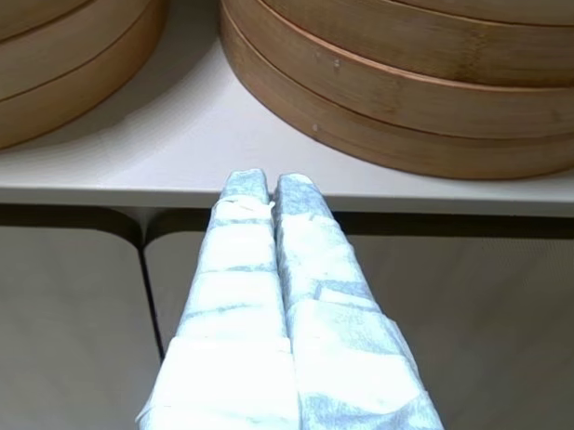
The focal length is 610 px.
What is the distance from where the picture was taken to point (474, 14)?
0.254 metres

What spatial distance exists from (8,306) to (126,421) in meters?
0.310

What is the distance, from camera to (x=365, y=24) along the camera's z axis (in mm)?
273

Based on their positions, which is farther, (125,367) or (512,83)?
(125,367)

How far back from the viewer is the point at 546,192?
340mm

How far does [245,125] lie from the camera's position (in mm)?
351

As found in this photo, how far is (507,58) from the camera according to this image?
0.271 m

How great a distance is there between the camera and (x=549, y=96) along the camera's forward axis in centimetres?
29.0

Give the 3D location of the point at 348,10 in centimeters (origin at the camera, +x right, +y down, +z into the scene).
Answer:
(2.6, -9.1, 27.2)

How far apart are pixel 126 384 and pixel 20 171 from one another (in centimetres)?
32.5

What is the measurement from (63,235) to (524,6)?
26.7 centimetres

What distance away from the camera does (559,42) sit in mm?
265

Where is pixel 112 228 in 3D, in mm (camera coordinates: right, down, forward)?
(-105, 8, 351)

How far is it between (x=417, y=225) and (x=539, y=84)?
10.6 cm

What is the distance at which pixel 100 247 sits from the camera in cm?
36.5

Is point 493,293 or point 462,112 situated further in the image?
point 493,293

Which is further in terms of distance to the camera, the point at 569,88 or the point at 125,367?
the point at 125,367

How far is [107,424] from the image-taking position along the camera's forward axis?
70.9 centimetres

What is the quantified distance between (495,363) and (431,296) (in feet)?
0.499

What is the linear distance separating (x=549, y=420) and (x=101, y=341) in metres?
0.492

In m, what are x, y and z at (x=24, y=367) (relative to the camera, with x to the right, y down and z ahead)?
(-0.248, 0.144, 0.543)
